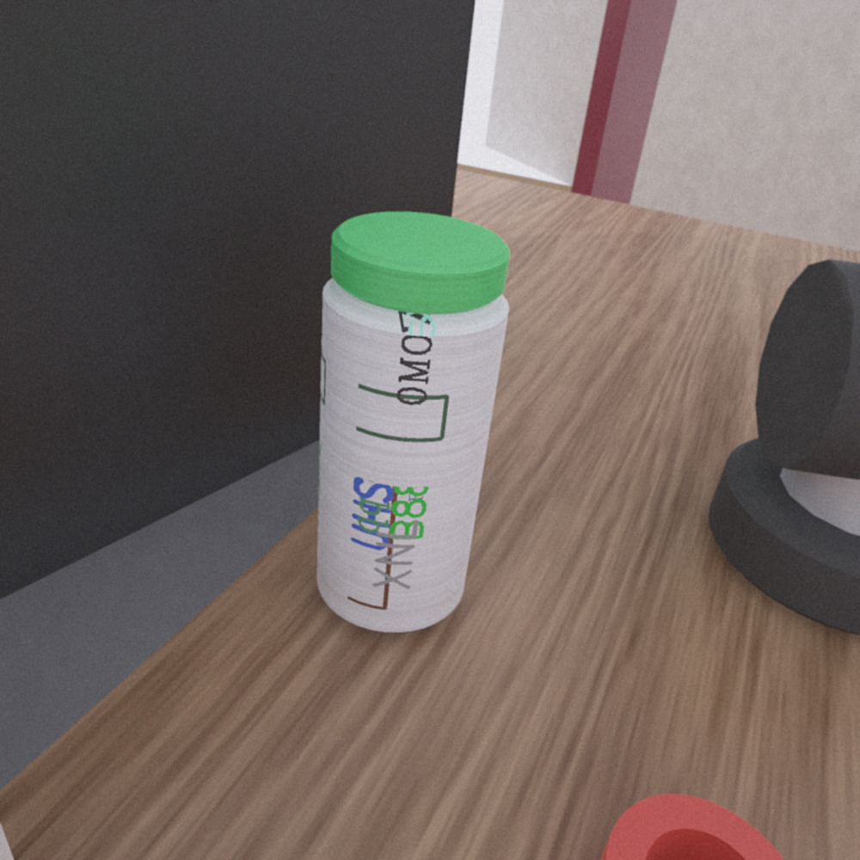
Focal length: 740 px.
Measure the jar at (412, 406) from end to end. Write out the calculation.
Actual size ≈ 15.0 cm
Edges: (407, 630), (417, 212)
Size in pixels = √((417 - 407)² + (630 - 212)²) = 418 px
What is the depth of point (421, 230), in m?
0.233
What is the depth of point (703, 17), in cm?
348.2
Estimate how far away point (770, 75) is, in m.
3.217
